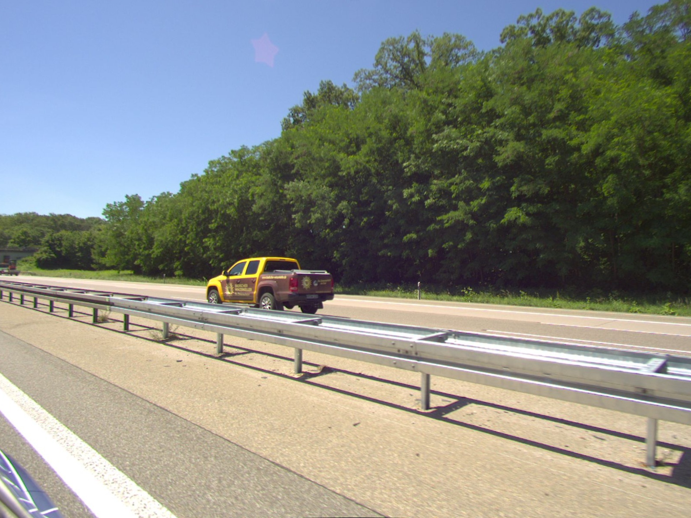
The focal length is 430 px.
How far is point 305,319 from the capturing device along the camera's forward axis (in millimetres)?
12555

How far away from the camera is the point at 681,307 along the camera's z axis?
19210mm

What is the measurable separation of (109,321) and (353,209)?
2326 cm

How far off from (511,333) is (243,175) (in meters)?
37.9

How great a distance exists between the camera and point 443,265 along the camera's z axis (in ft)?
117

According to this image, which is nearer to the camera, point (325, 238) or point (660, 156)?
point (660, 156)

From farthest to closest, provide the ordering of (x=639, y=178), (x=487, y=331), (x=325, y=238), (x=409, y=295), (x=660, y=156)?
(x=325, y=238)
(x=660, y=156)
(x=639, y=178)
(x=409, y=295)
(x=487, y=331)

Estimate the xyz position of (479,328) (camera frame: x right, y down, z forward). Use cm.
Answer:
(353, 179, 1125)

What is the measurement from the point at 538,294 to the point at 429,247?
299 inches

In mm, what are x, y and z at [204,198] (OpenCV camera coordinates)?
(-15472, -6521, 47942)

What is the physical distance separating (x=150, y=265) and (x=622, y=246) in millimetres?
60892

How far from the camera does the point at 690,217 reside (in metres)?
22.1

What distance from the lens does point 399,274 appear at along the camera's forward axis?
11404mm

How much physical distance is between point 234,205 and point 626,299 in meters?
33.3

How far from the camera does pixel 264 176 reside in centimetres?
3759

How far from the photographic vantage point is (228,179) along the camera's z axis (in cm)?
4550

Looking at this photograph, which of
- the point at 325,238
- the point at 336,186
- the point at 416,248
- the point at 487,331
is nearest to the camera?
the point at 487,331

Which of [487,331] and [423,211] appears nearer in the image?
[487,331]

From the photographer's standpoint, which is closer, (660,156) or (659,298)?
(659,298)

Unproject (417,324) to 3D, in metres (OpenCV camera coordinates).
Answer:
(1.98, 1.75, 11.75)

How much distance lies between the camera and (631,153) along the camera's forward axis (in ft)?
66.0

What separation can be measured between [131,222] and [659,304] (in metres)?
68.7

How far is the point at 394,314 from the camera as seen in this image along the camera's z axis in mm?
12145
